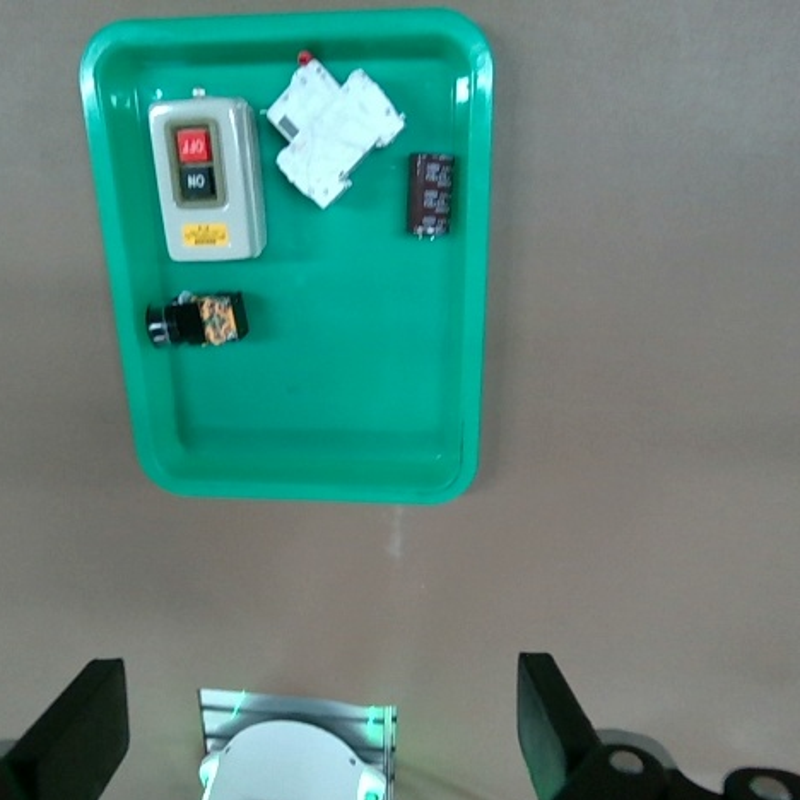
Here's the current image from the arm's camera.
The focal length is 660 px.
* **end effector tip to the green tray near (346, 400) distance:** 35.8 centimetres
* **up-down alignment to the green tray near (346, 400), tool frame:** up 4.4 centimetres
